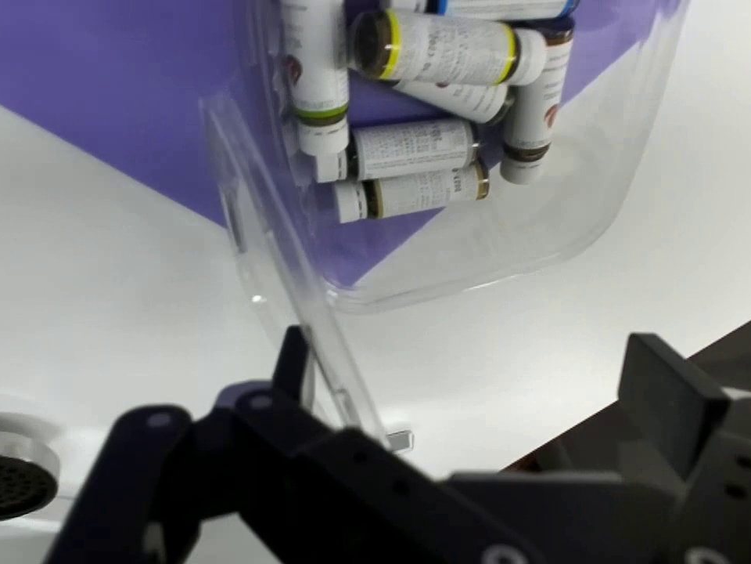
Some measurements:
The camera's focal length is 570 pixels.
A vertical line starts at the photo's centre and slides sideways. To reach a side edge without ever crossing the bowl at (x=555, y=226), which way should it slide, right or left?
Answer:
left
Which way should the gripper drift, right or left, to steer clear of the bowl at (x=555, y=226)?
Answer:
left
